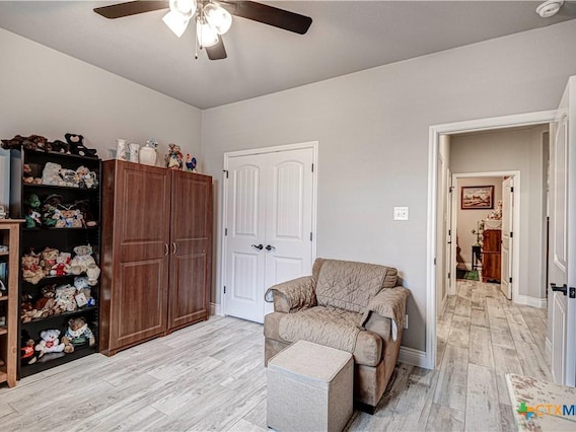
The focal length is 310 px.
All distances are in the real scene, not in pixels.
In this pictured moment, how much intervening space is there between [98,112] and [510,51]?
3.73 m

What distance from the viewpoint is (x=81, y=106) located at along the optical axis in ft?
9.68

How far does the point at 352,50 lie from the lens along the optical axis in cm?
271

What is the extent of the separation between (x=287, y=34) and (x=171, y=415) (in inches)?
113

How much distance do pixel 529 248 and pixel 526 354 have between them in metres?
2.53

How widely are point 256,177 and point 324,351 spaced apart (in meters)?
2.31

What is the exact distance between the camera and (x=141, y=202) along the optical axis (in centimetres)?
299

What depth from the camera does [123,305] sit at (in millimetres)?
2840

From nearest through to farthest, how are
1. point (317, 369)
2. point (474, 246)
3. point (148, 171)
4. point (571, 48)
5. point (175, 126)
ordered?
point (317, 369) → point (571, 48) → point (148, 171) → point (175, 126) → point (474, 246)

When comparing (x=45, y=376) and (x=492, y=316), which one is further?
(x=492, y=316)

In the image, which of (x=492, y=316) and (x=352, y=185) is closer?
(x=352, y=185)

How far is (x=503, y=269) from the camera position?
5714 millimetres

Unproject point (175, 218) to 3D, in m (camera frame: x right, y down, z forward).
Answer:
(-1.23, 0.03, 3.36)

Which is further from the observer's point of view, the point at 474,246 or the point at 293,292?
the point at 474,246

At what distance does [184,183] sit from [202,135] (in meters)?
1.12

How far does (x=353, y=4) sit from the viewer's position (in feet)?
6.93

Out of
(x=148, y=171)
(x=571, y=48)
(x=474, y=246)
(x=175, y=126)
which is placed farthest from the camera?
(x=474, y=246)

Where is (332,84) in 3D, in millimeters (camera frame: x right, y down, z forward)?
(461, -1389, 3291)

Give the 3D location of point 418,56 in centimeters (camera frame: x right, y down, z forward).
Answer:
(117, -144, 283)

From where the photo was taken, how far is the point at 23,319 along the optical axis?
235 cm

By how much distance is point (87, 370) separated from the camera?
2506 millimetres

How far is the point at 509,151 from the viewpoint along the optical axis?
5.13m

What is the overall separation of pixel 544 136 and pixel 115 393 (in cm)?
619
